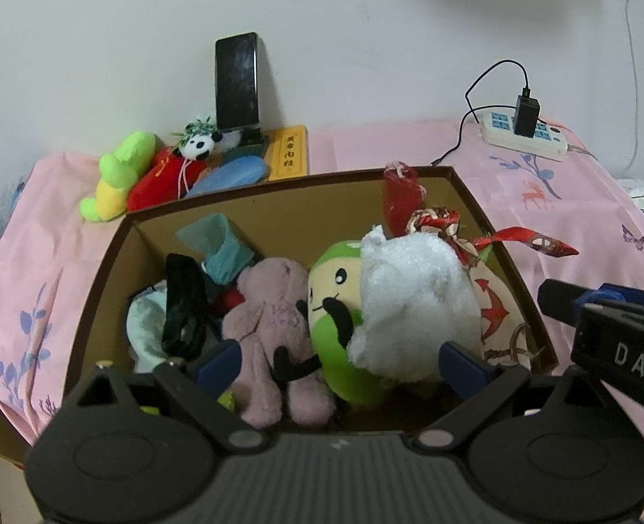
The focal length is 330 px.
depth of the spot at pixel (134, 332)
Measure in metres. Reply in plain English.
The distance between the lens and the spot at pixel (134, 332) is 0.227 m.
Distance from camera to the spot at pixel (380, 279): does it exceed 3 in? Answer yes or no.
yes
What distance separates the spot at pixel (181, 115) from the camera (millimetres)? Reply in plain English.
Measured from the camera, the spot at pixel (181, 115) is 516 mm away.
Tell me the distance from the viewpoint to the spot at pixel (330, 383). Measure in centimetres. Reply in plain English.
The range from the camera to the spot at pixel (330, 383) is 21.6 cm.
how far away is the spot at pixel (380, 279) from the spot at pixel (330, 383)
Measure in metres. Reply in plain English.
The actual distance between the spot at pixel (330, 383) and the spot at pixel (380, 279) is close to 0.091 m.
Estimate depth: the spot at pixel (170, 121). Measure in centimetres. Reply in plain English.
Looking through the camera, the spot at pixel (170, 121) is about 52.2 cm away.
